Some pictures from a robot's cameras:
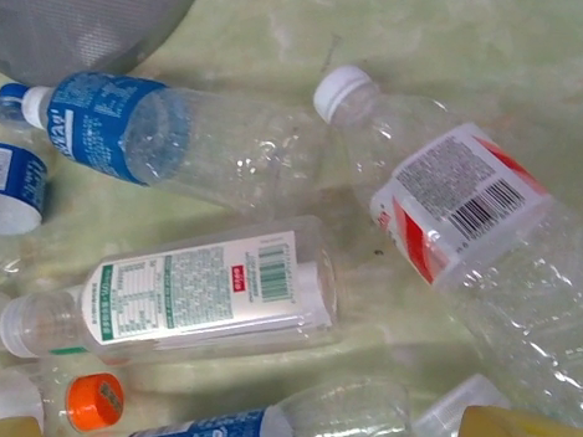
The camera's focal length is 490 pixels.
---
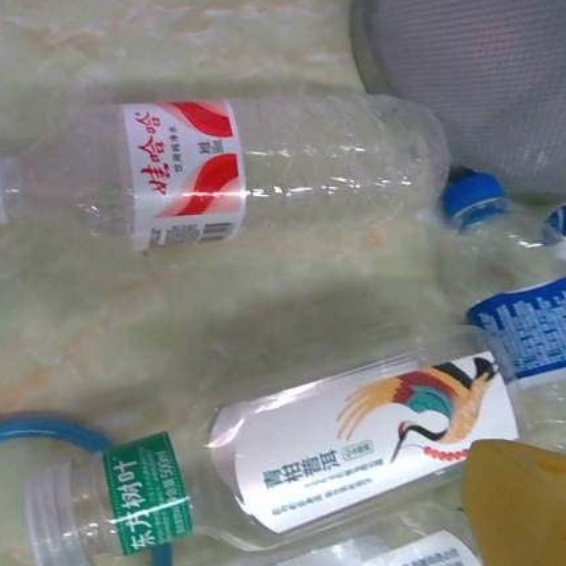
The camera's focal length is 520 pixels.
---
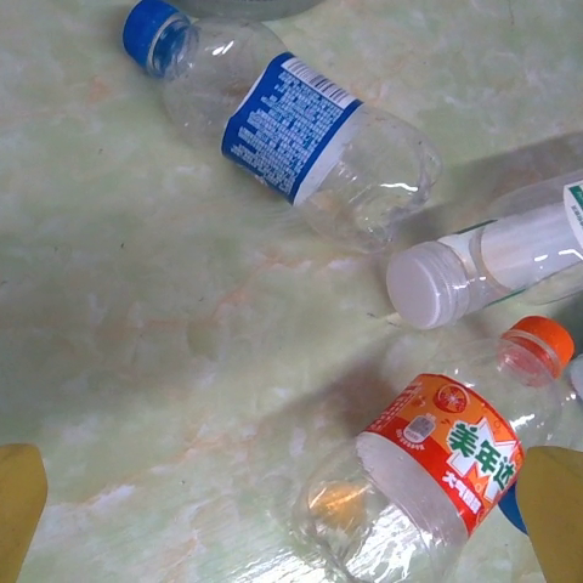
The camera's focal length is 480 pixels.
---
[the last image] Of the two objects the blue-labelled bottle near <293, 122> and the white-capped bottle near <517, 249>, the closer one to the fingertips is the blue-labelled bottle.
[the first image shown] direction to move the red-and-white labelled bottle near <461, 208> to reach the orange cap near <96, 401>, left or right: left
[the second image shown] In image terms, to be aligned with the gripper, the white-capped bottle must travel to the right.
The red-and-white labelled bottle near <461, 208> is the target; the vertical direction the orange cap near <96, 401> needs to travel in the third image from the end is up.
